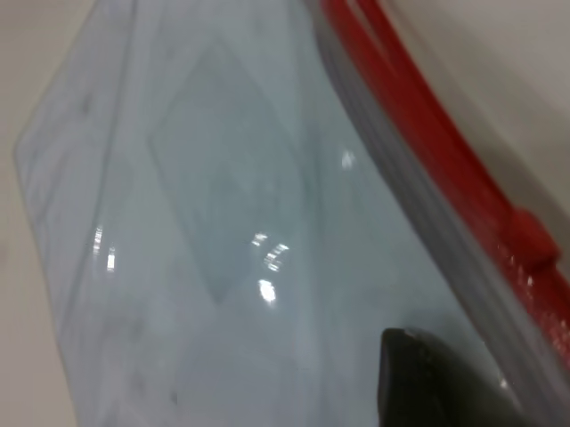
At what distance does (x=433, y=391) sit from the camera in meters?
0.096
